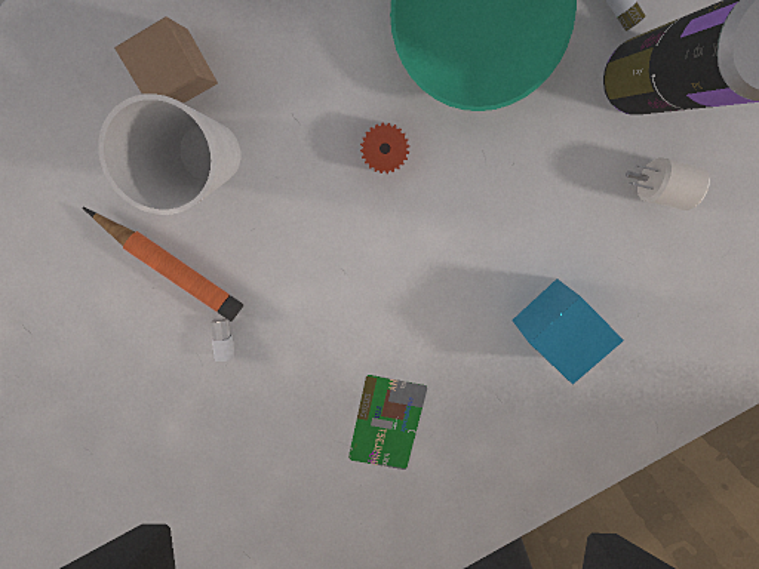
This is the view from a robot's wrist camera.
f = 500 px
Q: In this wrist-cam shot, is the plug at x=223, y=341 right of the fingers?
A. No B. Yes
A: A
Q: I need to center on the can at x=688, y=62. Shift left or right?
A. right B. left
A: A
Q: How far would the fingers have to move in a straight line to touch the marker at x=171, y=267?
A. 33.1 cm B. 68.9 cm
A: A
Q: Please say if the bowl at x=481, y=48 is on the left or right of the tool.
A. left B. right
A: B
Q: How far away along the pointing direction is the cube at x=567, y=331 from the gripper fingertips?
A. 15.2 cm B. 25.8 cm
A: B
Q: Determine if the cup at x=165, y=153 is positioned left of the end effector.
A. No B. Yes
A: B
